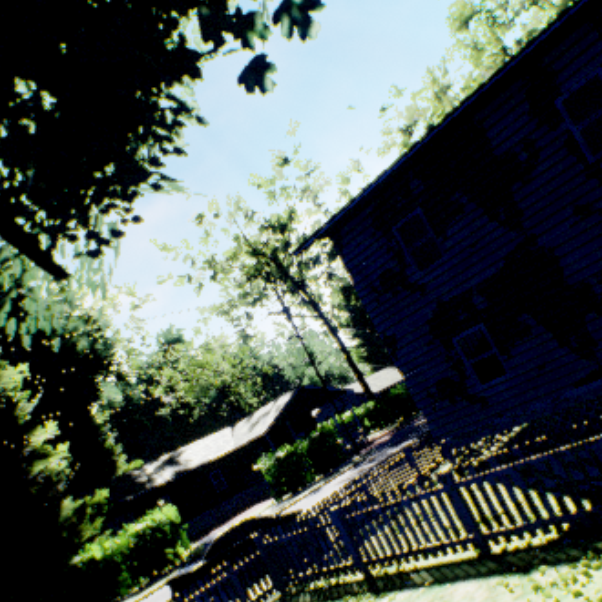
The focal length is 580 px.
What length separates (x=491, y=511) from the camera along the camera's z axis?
9030 mm

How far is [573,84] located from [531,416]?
775 cm

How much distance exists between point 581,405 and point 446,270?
649 cm

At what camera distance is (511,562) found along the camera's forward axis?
8277mm

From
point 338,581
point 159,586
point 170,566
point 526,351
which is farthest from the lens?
point 170,566

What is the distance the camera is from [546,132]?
13657 millimetres

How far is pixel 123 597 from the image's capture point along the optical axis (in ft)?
86.2

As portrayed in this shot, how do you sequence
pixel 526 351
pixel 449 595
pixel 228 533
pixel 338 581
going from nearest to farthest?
1. pixel 449 595
2. pixel 338 581
3. pixel 526 351
4. pixel 228 533

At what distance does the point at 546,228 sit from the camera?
1393 centimetres

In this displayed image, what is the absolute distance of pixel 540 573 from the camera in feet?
24.1

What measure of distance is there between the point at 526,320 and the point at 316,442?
24.4 m

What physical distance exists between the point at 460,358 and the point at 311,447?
22.8 metres

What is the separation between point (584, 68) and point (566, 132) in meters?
1.25

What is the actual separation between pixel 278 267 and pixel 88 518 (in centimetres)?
3436

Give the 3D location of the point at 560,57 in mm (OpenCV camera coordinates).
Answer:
(5537, -5058, 13263)

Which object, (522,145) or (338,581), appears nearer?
(338,581)

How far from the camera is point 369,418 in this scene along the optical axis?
56.1m

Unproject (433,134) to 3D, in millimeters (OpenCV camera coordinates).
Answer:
(3050, -3729, 14141)

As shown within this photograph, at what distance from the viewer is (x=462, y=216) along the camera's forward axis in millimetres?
15267

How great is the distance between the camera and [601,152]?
1301 cm

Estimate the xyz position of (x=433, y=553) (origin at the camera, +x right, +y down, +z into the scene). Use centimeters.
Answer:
(236, 455, 993)

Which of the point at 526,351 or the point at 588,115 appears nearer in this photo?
the point at 588,115

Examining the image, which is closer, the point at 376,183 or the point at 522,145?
the point at 522,145
